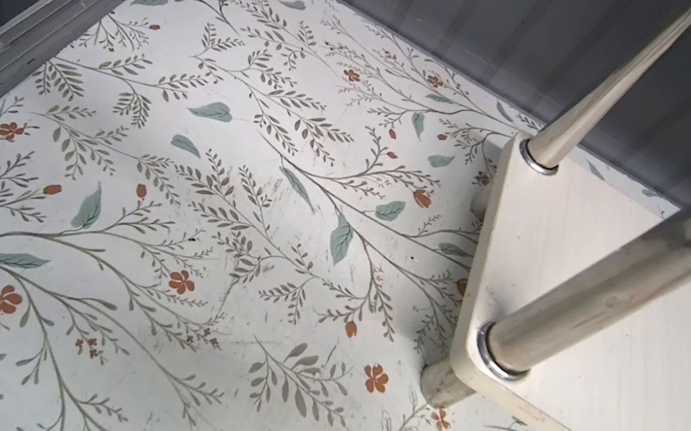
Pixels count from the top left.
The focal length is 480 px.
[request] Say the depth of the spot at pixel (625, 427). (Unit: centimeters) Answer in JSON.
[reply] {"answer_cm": 26.4}
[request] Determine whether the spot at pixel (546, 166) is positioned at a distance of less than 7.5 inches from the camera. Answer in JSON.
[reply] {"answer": false}
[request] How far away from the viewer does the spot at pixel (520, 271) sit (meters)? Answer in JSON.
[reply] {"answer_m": 0.295}
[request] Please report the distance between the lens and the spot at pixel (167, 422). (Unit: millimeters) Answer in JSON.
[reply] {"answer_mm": 231}
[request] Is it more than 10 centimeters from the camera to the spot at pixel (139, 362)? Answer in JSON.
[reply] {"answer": true}
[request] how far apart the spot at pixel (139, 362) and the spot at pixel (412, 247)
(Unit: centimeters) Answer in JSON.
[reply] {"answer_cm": 20.2}
